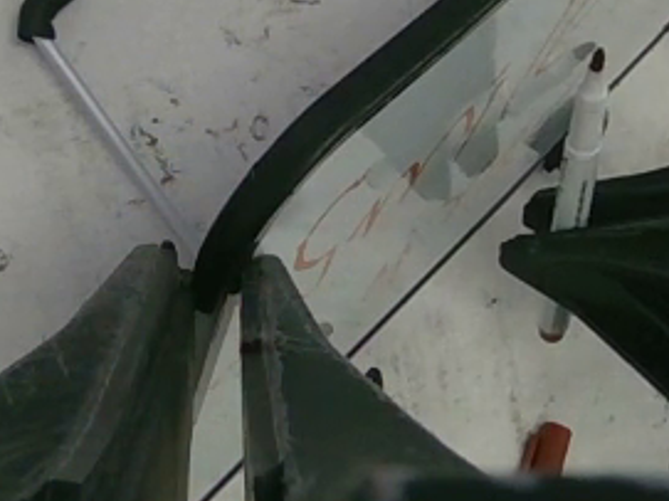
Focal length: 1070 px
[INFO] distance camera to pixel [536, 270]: 34cm.
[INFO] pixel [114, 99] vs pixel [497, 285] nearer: Pixel [114, 99].
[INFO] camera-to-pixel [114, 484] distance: 8cm.
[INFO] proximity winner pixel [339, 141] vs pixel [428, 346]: Pixel [339, 141].
